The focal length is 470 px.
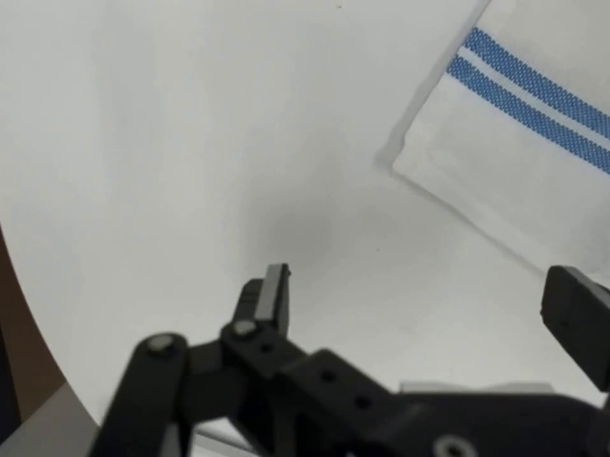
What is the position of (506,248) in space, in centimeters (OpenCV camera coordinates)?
(12.3, 1.2, 27.8)

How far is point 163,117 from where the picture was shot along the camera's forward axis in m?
0.32

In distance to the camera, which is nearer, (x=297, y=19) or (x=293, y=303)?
(x=297, y=19)

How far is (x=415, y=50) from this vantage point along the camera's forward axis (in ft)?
0.82

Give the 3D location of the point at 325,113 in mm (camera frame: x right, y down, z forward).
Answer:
(13, -69, 281)

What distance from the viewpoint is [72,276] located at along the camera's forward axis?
42.7 cm

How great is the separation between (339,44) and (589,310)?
193mm

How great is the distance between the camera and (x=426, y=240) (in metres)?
0.29

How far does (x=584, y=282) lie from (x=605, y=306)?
15mm

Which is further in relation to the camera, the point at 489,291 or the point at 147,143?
the point at 147,143

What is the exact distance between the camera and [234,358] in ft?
0.36

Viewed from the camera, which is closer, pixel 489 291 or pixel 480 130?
pixel 480 130

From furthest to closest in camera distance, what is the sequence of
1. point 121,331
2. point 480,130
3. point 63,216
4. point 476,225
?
1. point 121,331
2. point 63,216
3. point 476,225
4. point 480,130

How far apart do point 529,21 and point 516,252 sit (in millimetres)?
129

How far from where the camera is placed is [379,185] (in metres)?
0.29

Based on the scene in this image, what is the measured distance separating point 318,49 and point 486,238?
15.1 centimetres

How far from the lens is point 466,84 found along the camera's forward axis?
24.7cm

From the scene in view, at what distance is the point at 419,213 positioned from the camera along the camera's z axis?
28.8 cm

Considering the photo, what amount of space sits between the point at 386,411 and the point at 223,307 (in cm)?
31.2

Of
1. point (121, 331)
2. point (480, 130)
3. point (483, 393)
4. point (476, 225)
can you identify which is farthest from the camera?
point (121, 331)

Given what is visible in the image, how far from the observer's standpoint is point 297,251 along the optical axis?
1.092ft

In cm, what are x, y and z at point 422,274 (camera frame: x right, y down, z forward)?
(7.8, 3.1, 30.6)

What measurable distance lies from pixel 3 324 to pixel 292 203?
63.3 centimetres
